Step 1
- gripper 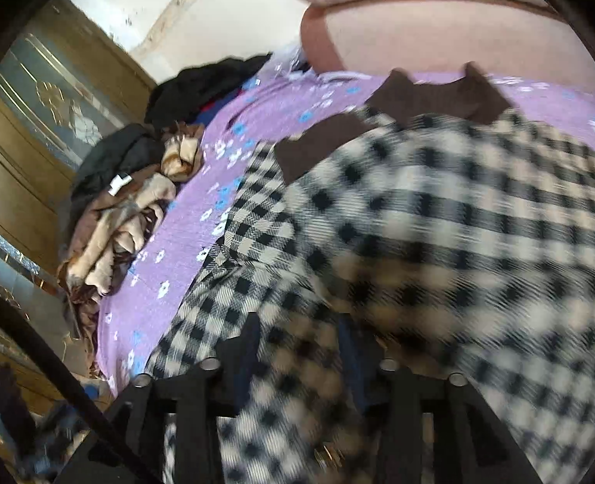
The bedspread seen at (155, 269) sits 32.5 cm from the camera.
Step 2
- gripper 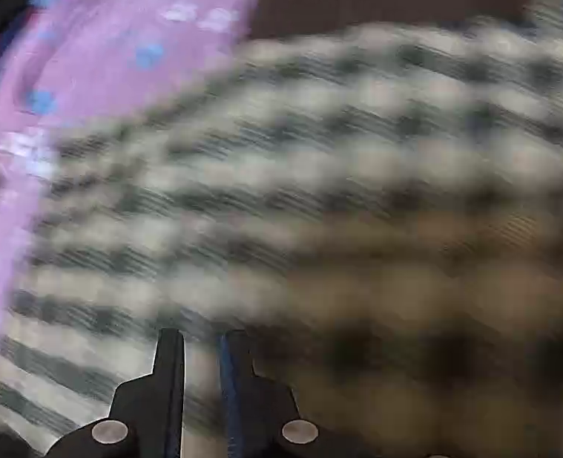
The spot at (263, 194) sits 17.0 cm from the camera.
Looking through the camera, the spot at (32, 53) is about 42.9 cm away.
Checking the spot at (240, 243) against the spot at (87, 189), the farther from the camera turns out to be the spot at (87, 189).
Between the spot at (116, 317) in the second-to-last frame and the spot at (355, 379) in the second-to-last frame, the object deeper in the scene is the spot at (116, 317) in the second-to-last frame.
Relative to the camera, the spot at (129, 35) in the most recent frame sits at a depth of 37.7 cm.
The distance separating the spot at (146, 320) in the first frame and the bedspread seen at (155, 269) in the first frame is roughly 8.9 cm.
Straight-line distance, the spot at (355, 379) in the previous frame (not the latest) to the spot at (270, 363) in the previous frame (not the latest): 10.0 cm.
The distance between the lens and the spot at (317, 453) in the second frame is 7.5 cm.
